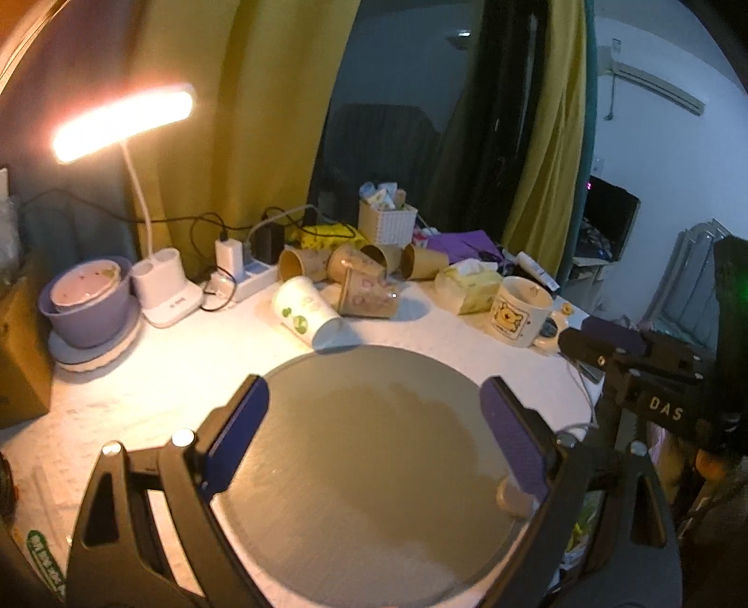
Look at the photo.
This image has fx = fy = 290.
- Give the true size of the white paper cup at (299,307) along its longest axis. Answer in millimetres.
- 103mm
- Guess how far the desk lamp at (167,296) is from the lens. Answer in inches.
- 14in
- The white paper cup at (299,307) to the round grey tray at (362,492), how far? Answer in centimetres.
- 23cm
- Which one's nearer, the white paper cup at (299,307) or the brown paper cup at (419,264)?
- the white paper cup
